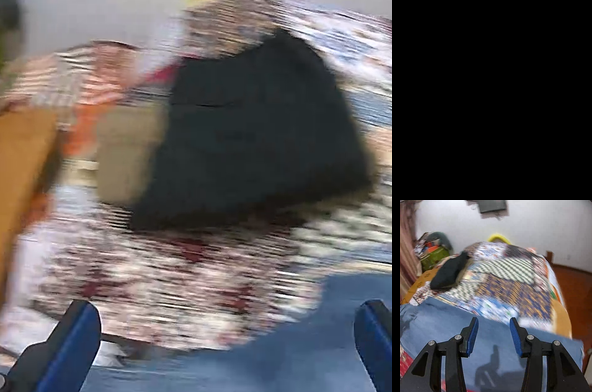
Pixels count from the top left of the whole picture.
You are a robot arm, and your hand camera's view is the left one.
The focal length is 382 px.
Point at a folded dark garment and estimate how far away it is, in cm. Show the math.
Position in the image: (256, 140)
Edges: (153, 152), (348, 103)
Size in the image = sqrt((348 - 153)^2 + (152 - 103)^2) = 201 px
Physical size: about 20.7 cm
Depth = focal length * physical size / size in the image = 382 * 20.7 / 201 = 39.3 cm
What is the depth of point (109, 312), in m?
0.309
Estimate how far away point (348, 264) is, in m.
0.292
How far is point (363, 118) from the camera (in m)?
0.413
